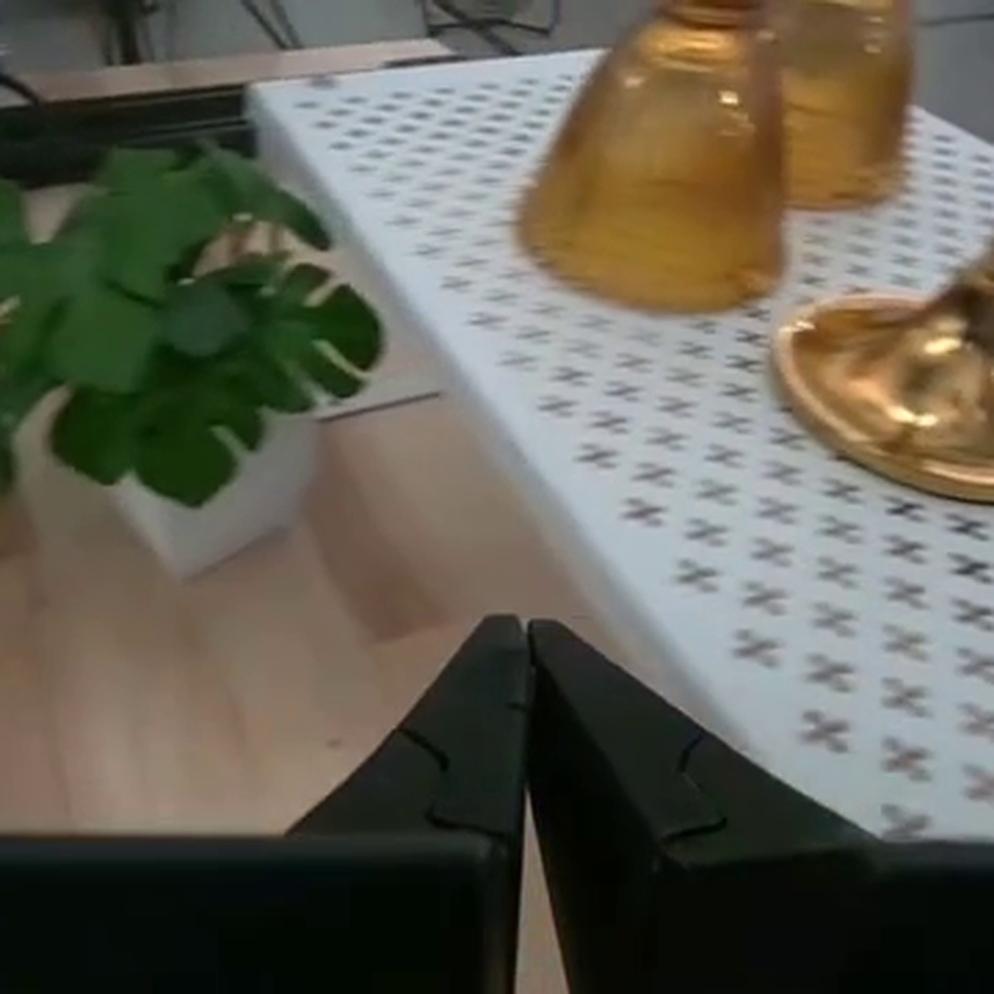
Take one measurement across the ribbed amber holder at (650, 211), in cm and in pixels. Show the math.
Real size ~ 5.3 cm
Opposite edges: (548, 160), (780, 153)
Apparent size = sqrt((780 - 548)**2 + (160 - 153)**2) = 232 px
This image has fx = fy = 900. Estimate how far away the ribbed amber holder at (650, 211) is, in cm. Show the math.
Distance from the camera = focal length * real size / apparent size = 900 * 5.3 / 232 = 20.6 cm
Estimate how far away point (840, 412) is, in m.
0.177
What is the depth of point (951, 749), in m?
0.129
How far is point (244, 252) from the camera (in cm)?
25.3
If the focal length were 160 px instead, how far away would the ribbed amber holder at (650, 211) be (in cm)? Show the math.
Distance from the camera = focal length * real size / apparent size = 160 * 5.3 / 232 = 3.7 cm
